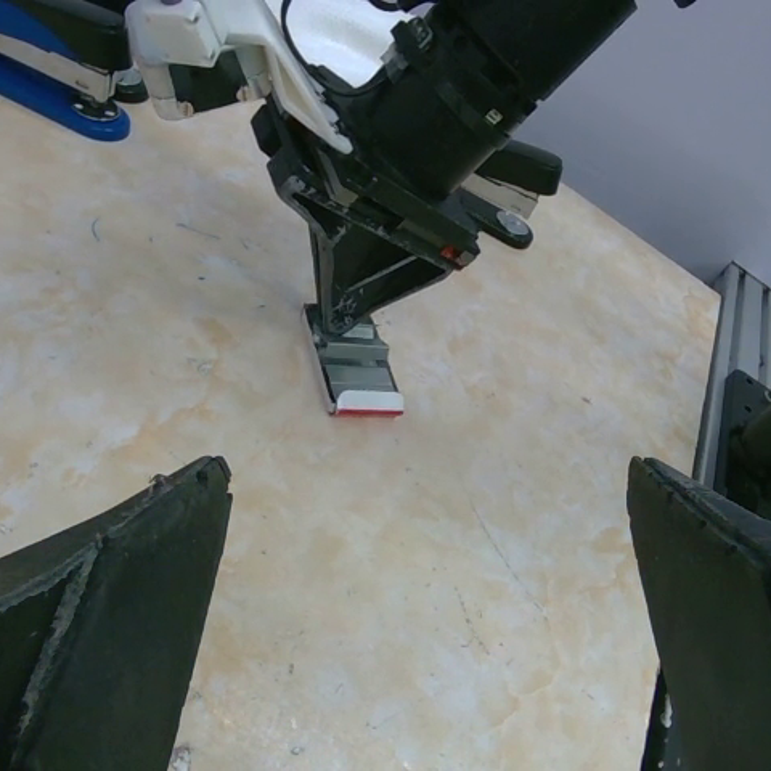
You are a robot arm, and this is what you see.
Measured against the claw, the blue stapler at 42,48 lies left.
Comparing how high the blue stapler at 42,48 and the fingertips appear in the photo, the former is higher.
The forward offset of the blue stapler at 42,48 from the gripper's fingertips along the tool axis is 12 inches.
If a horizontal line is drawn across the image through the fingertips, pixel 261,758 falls below it.
